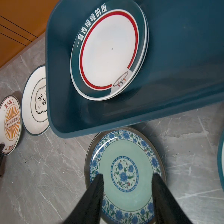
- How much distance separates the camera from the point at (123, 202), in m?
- 0.213m
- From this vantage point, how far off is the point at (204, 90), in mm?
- 156mm
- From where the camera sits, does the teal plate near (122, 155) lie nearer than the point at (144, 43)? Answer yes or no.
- no
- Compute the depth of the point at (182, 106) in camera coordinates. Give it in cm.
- 11.1cm
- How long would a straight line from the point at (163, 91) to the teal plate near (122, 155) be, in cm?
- 12.3cm
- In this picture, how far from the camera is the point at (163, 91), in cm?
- 18.7cm
